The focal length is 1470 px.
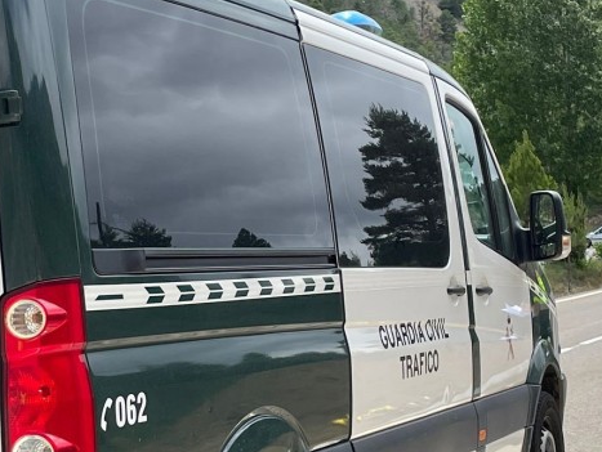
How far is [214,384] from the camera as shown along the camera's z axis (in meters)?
4.33

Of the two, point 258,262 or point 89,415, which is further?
point 258,262

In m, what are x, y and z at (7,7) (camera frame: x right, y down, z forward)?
(-0.76, -0.57, 3.80)

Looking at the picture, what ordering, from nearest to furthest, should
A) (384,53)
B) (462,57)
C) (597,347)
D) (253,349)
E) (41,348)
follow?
1. (41,348)
2. (253,349)
3. (384,53)
4. (597,347)
5. (462,57)

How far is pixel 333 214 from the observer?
5.40m

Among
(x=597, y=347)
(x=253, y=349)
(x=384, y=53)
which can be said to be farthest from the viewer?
(x=597, y=347)

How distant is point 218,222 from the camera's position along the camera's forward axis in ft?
15.0

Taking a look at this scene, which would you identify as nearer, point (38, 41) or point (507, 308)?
point (38, 41)

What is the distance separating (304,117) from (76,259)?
5.62 ft

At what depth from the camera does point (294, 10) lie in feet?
18.2

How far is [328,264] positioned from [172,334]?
1.22 metres

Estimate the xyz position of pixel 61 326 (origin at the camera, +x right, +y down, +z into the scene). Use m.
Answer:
(-0.61, 0.26, 3.73)

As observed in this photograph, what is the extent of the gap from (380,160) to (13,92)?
252cm

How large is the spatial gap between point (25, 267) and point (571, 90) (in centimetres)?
4967

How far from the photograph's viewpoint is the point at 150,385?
402 cm

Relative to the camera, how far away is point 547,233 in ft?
26.1

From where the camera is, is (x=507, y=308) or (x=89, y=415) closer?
(x=89, y=415)

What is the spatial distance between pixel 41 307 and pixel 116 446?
0.44m

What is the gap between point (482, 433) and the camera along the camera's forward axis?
22.4 ft

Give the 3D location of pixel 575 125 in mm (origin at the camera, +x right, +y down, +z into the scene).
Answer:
(9443, -3431, 52192)

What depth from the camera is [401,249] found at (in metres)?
6.03

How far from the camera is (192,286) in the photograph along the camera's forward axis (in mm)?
4323

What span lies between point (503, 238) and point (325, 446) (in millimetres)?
2741
